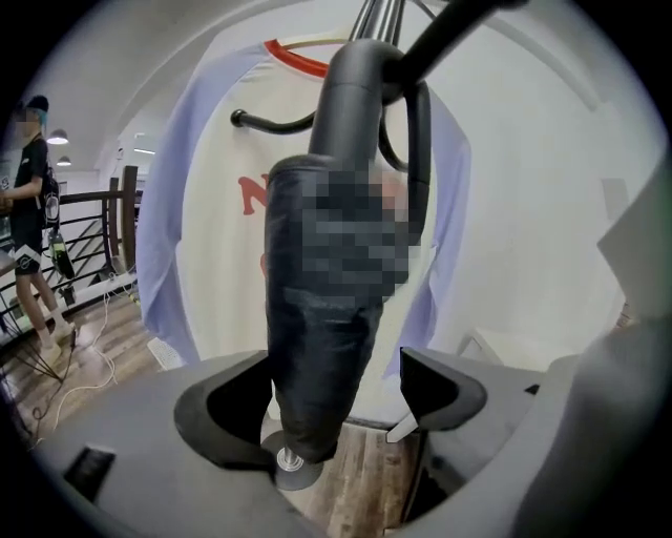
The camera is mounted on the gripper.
**Question:** Tell me: the surface at (x=421, y=260) or the surface at (x=480, y=314), which is nearer the camera?
**Answer:** surface at (x=421, y=260)

**Question:** Is the surface at (x=224, y=315) nearer the camera than the surface at (x=207, y=187), or is it the reverse?
**Answer:** surface at (x=207, y=187)

**Question:** Estimate depth: the surface at (x=402, y=291). Use centimeters. Just the number.
**Answer:** 24.9

**Question:** How far do you reckon the surface at (x=222, y=293) is from the surface at (x=402, y=291), in centimeters? Just the number.
**Answer:** 27.3

**Question:** quick q: the surface at (x=222, y=293) under 10 cm from the cam? Answer yes or no.
**Answer:** No

**Question:** At what distance from the camera does the surface at (x=256, y=255) appear, in centimeters? Just the number.
**Answer:** 18.6

**Question:** What is the Euclidean distance between the surface at (x=256, y=255) and the surface at (x=224, y=315), in centimeters? Just the number.
**Answer:** 10.8

